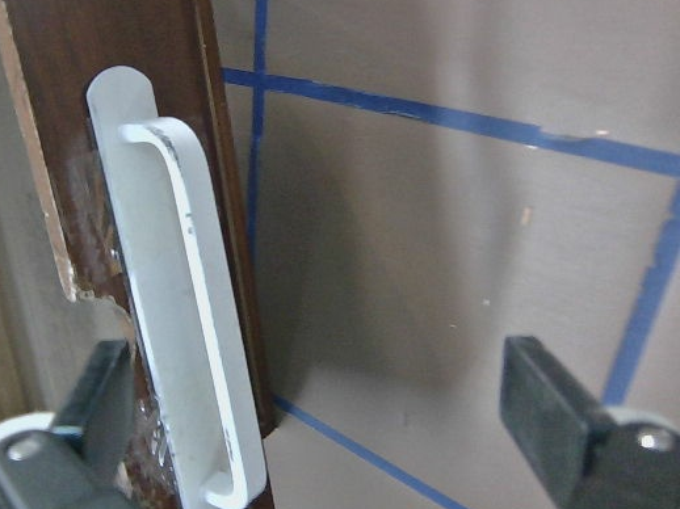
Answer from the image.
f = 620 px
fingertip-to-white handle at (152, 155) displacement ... left: 5.8 cm / up: 3.8 cm / forward: 8.5 cm
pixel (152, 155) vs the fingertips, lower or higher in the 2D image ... higher
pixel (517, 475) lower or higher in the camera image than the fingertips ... lower
